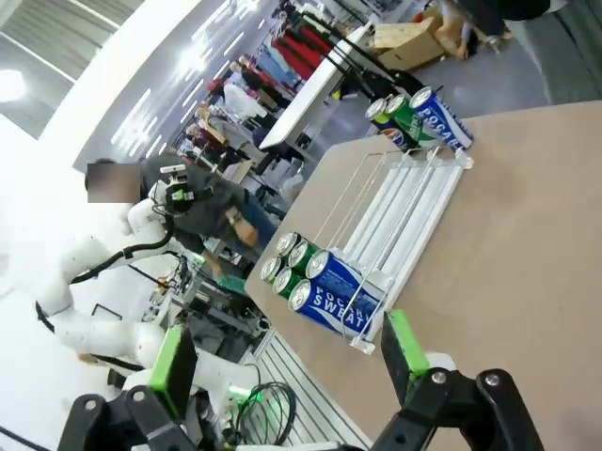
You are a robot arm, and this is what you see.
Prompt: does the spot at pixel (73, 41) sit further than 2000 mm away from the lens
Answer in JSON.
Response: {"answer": true}

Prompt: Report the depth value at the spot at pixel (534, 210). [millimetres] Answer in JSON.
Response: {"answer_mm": 388}

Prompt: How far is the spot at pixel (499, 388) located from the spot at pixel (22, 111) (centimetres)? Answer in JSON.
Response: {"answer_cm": 460.2}

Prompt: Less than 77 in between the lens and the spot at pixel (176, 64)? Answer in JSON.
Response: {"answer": false}

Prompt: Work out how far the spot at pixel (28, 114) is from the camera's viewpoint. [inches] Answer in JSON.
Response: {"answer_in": 114.9}

